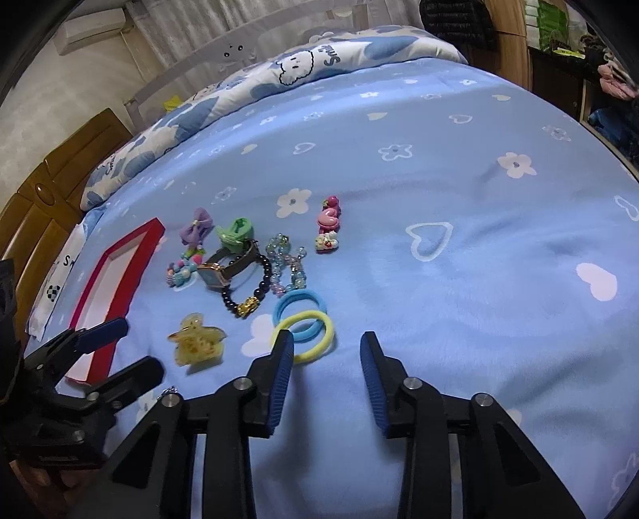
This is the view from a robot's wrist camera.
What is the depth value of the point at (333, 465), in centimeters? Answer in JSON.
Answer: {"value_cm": 9.8}
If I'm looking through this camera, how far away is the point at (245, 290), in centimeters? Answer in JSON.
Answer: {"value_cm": 20.3}
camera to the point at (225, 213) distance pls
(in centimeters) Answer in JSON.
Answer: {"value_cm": 29.5}
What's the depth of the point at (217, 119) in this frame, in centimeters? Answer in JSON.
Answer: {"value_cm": 76.5}
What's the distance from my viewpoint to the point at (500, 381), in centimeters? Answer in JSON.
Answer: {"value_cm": 8.6}
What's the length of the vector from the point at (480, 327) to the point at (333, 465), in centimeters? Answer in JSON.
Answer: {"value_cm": 10.7}
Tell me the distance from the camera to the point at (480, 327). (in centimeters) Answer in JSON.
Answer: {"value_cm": 11.4}
